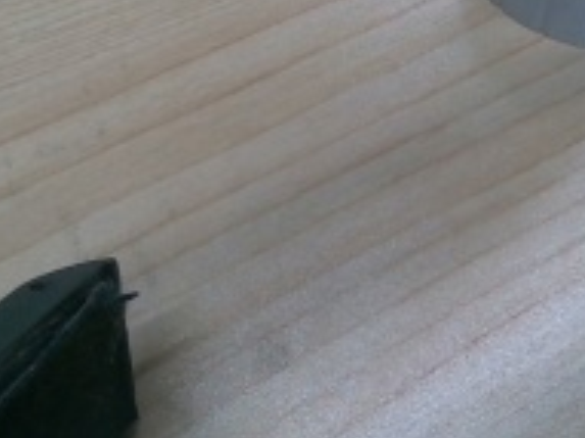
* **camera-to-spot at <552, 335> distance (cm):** 10
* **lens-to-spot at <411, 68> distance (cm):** 12
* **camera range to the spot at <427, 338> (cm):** 10
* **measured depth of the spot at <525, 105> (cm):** 12
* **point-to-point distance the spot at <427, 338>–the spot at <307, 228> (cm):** 3
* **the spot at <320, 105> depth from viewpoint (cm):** 12
